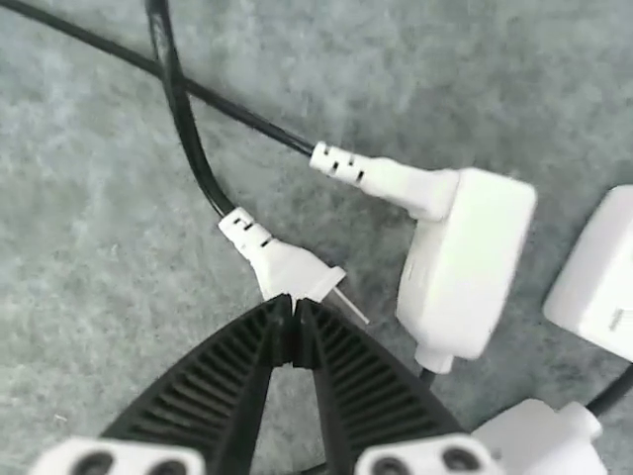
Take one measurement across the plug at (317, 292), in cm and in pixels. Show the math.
Actual size ≈ 5.3 cm
Opposite edges: (227, 238), (368, 323)
Apparent size = √((368 − 227)² + (323 − 238)²) = 165 px
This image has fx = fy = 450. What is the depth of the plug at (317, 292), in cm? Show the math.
Depth = focal length × actual size / apparent size = 450 × 5.3 / 165 = 14.5 cm
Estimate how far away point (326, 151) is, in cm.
12.3
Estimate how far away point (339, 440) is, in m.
0.083
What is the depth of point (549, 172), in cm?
14.3
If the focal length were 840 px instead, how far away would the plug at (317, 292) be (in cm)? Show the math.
Depth = focal length × actual size / apparent size = 840 × 5.3 / 165 = 27.0 cm
